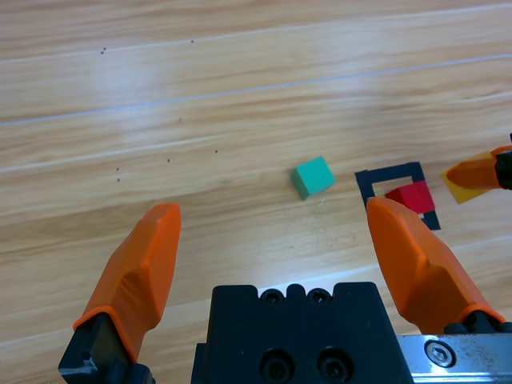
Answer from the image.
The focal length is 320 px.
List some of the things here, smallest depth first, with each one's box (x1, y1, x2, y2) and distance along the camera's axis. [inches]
- green cube: [291, 157, 336, 200], 15.9 in
- red cube: [386, 181, 435, 214], 16.4 in

